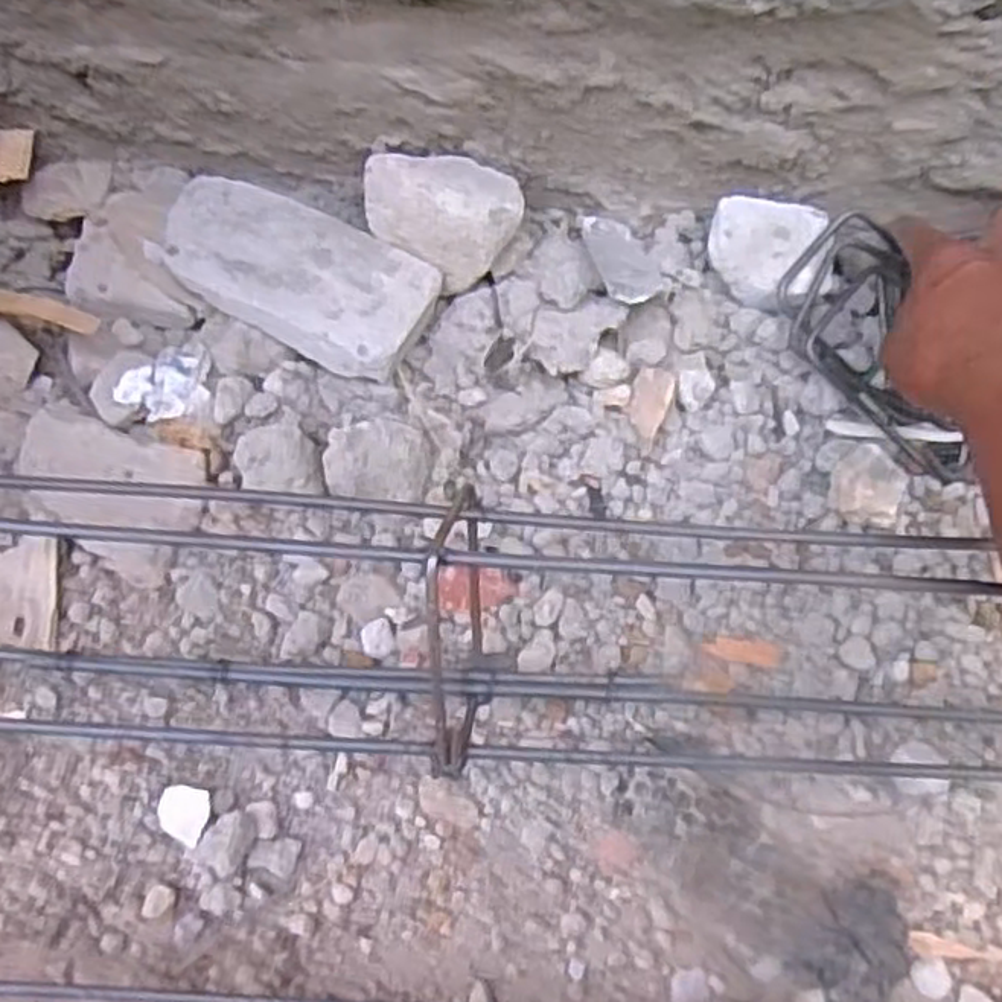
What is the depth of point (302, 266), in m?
0.555
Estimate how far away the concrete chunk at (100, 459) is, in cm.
56.9
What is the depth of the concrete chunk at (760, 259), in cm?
58.6
